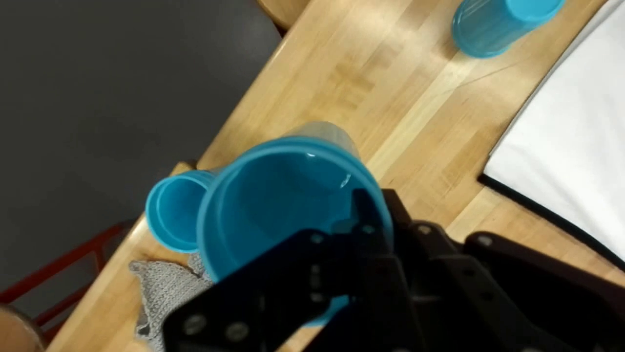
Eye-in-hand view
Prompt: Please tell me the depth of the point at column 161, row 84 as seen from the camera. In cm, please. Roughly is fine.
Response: 153 cm

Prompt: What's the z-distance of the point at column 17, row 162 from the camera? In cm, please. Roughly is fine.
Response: 168 cm

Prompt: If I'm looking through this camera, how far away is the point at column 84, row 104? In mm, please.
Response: 1589 mm

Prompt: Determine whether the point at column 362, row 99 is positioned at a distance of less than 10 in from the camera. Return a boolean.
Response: false

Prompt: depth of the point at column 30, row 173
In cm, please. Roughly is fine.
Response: 168 cm

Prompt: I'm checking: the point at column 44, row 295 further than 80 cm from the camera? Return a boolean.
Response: true

